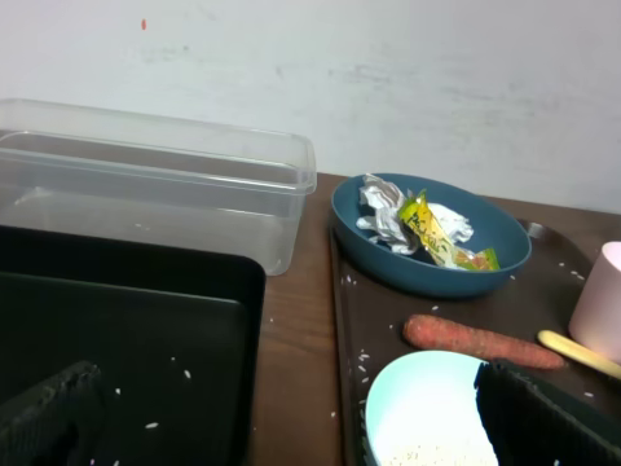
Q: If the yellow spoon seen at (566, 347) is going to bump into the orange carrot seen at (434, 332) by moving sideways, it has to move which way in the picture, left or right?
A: left
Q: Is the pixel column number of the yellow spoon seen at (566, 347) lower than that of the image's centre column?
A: no
